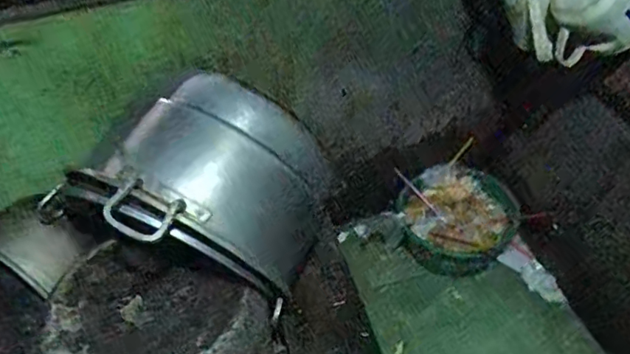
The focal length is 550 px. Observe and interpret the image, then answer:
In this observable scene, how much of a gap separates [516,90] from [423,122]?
0.187m

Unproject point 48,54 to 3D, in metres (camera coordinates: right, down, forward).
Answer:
(-0.387, -0.178, 0.789)

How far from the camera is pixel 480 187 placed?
1.168 metres

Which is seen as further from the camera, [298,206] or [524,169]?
[524,169]

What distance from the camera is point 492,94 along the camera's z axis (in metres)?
1.116

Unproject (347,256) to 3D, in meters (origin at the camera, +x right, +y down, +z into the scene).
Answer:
(0.067, 0.163, 1.118)

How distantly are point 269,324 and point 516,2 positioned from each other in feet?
1.717

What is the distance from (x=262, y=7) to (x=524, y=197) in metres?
0.628

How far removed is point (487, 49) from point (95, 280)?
790mm

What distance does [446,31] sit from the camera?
102.0cm

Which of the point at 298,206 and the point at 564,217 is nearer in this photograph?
the point at 298,206

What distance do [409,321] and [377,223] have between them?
0.208m

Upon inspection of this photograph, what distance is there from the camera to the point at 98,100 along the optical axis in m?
0.872

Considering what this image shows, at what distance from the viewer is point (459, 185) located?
46.35 inches

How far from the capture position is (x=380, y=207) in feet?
3.829

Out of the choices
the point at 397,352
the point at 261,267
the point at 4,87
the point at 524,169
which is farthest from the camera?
the point at 524,169

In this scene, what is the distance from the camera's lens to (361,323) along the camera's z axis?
780 mm

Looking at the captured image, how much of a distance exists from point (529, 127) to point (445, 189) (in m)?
0.205

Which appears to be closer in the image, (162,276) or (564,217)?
(162,276)

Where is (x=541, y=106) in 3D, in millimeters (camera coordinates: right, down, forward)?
(444, -138, 1103)

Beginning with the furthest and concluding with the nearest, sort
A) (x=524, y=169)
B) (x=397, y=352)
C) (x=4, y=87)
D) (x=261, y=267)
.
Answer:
(x=524, y=169)
(x=397, y=352)
(x=4, y=87)
(x=261, y=267)

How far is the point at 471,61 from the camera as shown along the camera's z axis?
1.071 meters

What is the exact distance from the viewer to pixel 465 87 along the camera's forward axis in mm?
1107
